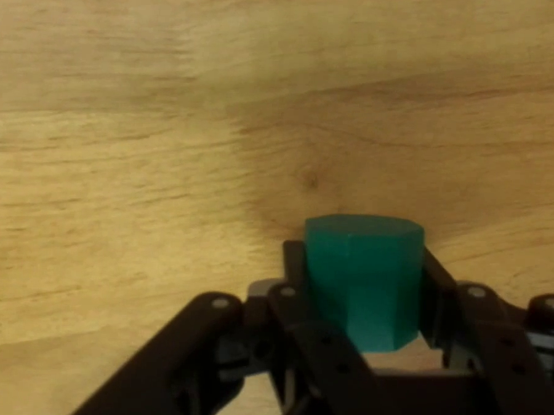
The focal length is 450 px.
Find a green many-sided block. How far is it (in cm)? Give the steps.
Position in the image: (367, 290)
Edge pixels: (310, 284), (420, 284)
Span in the image = 420 − 310 = 110 px
True span ≈ 3.4 cm
Distance from the camera = focal length × true span / span in the image = 450 × 3.4 / 110 = 13.9 cm
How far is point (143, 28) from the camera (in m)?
0.16
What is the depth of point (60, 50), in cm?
15.8
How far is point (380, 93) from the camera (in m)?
0.16
